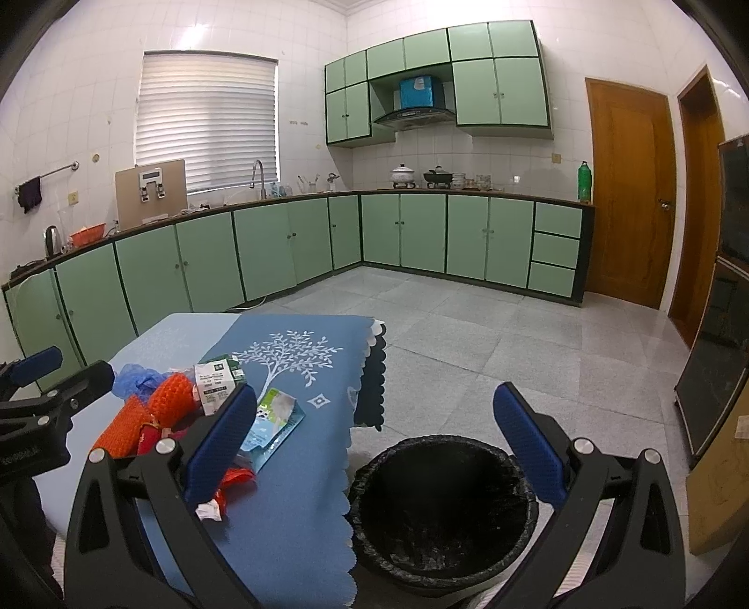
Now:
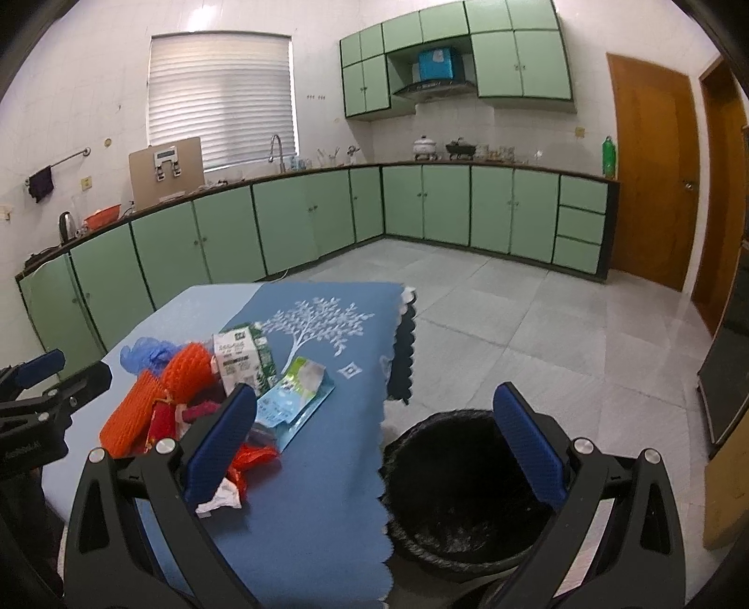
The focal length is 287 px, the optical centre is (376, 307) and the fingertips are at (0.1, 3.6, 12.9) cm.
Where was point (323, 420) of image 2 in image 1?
[294, 445]
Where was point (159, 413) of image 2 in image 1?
[147, 435]
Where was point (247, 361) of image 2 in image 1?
[225, 391]
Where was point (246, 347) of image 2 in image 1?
[224, 378]
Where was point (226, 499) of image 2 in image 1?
[208, 513]
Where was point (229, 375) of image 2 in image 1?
[209, 403]
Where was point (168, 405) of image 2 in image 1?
[155, 429]
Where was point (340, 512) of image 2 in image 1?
[308, 527]
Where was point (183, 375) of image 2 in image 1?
[168, 402]
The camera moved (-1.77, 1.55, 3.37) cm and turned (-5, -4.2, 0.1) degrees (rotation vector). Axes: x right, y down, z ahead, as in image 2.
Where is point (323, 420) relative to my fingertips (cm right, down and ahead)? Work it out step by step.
Same point in image 1: (294, 445)
Lens distortion: too large to triangulate
Estimated depth ≈ 29.2 cm
Right of the camera ≈ -5.7 cm
Down from the camera ≈ 12.3 cm
From the fingertips = (right, down, depth) - fingertips = (-5.7, 12.3, 29.2) - (0.1, 3.6, 12.9) = (-5.8, 8.7, 16.3) cm
Between the fingers? no
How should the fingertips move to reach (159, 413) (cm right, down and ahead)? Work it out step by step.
Same point in image 1: (147, 435)
Lens distortion: too large to triangulate
Estimated depth ≈ 19.4 cm
Right of the camera ≈ -20.0 cm
Down from the camera ≈ 9.7 cm
From the fingertips = (right, down, depth) - fingertips = (-20.0, 9.7, 19.4) - (0.1, 3.6, 12.9) = (-20.1, 6.1, 6.5) cm
Between the fingers? no
